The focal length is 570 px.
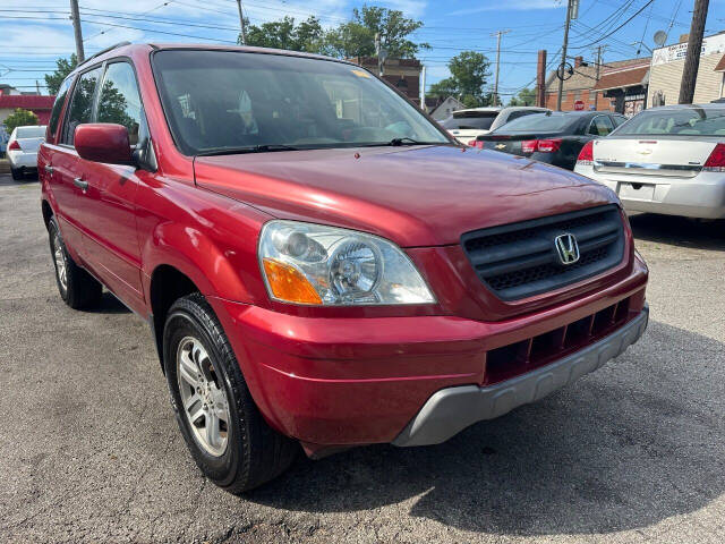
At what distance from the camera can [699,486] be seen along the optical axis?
2.27m

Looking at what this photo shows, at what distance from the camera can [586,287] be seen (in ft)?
7.09

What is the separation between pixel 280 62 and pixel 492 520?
255 centimetres

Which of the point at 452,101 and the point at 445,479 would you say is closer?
the point at 445,479

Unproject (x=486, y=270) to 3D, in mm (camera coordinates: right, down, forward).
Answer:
(412, -6, 1894)

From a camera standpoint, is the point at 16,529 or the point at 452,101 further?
the point at 452,101

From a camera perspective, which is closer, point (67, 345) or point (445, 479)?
point (445, 479)

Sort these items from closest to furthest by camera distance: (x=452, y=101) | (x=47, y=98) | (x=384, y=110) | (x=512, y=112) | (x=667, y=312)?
(x=384, y=110)
(x=667, y=312)
(x=512, y=112)
(x=452, y=101)
(x=47, y=98)

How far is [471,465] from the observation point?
8.01 ft

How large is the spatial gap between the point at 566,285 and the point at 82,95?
350 centimetres

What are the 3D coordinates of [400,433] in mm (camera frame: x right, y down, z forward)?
(123, 524, 1852)

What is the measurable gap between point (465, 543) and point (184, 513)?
105 centimetres

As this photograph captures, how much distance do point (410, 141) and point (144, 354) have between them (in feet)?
7.16

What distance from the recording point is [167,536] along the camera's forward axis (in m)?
2.05

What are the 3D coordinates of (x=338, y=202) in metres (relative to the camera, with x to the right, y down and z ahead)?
(-0.08, -0.23, 1.90)

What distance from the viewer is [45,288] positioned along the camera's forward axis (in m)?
5.38

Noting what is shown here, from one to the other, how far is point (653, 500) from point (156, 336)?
7.25ft

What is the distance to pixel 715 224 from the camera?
23.7 ft

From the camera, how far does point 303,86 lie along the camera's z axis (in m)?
3.08

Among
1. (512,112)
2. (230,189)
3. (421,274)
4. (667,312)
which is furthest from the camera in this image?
(512,112)

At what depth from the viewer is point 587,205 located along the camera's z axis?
2.33 m

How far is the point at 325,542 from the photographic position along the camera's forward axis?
201 cm

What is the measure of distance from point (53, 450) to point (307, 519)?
131cm
